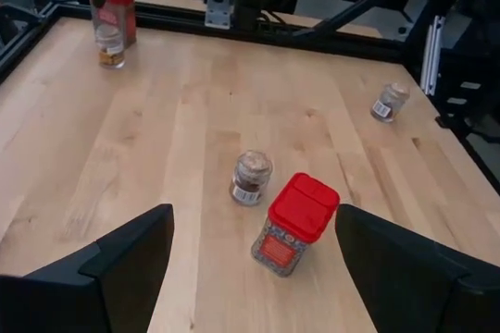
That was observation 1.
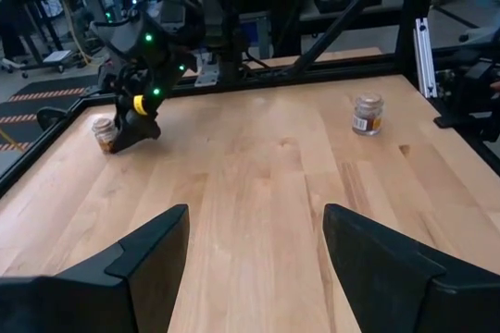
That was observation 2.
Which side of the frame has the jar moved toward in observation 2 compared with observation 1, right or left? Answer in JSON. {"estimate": "right"}
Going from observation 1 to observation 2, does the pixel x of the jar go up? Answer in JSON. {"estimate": "yes"}
